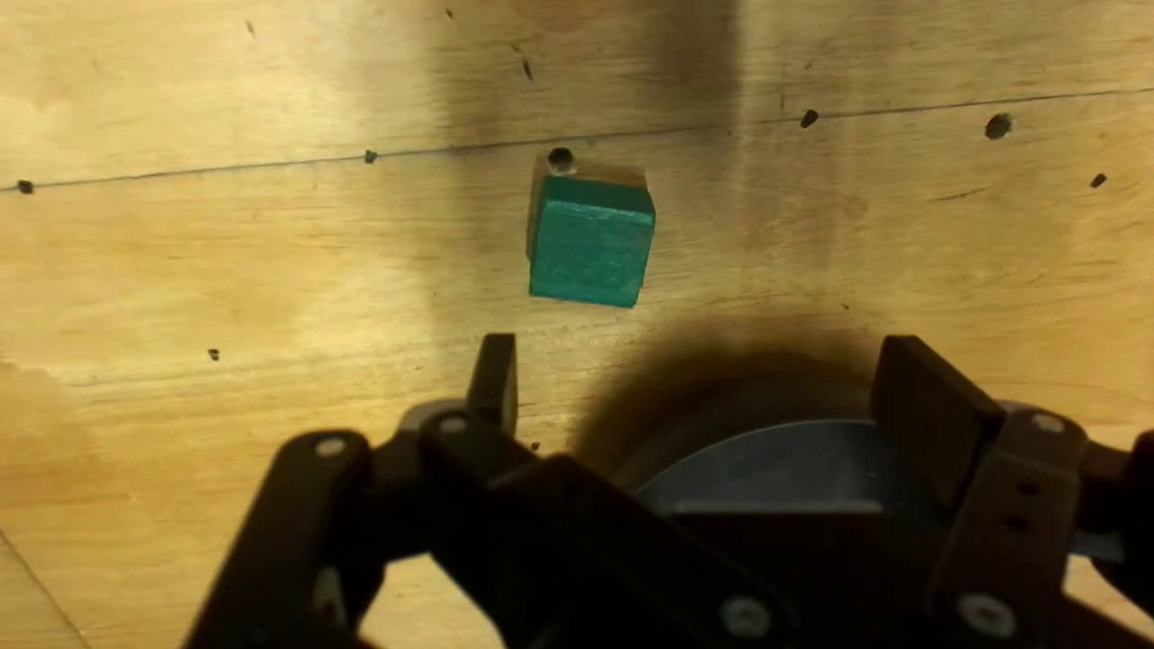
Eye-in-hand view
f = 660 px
How wide should I open the fingers to get around the block?
[1] 3.9 centimeters
[2] 8.7 centimeters
Answer: [1] 3.9 centimeters
Give me the range from the camera to the bowl.
[1] 8.0 centimeters
[2] 14.9 centimeters
[3] 27.8 centimeters
Answer: [3] 27.8 centimeters
Guess how far the block is from the lens.
[1] 170.6 centimeters
[2] 85.3 centimeters
[3] 21.3 centimeters
[4] 42.7 centimeters
Answer: [3] 21.3 centimeters
